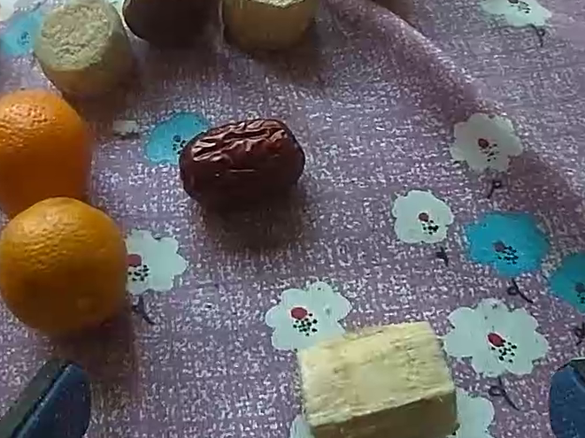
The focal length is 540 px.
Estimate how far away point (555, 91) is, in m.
0.17
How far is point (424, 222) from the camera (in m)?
0.14
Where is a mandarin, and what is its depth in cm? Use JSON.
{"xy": [30, 144], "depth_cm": 11.9}
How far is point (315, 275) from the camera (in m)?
0.14
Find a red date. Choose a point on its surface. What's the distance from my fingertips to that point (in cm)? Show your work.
Where the fingertips would meet: at (321, 345), depth ~ 13.1 cm
Red date: at (236, 164), depth ~ 13.2 cm
Ahead = object depth - fingertip depth = 13.2 - 13.1 = 0.1 cm
Right of the fingertips ~ -2.1 cm
Down from the fingertips ~ -4.4 cm
Straight-line distance = sqrt(ahead**2 + right**2 + down**2) = sqrt(0.1**2 + (-2.1)**2 + (-4.4)**2) = 4.9 cm
